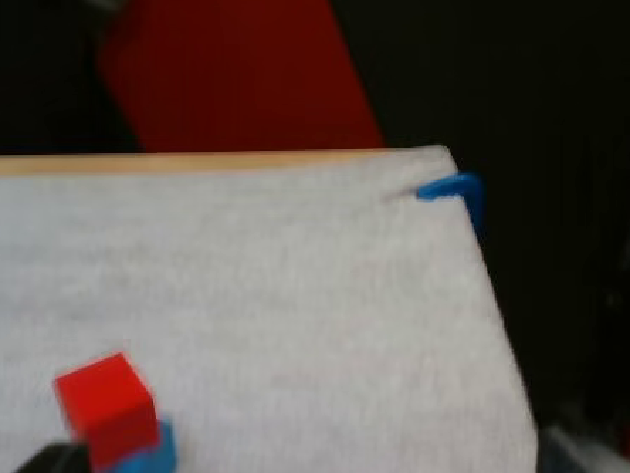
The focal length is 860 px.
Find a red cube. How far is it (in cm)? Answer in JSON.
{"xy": [109, 408], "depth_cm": 41.9}
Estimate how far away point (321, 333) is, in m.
0.573
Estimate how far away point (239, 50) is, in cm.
100.2
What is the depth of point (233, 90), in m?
1.030
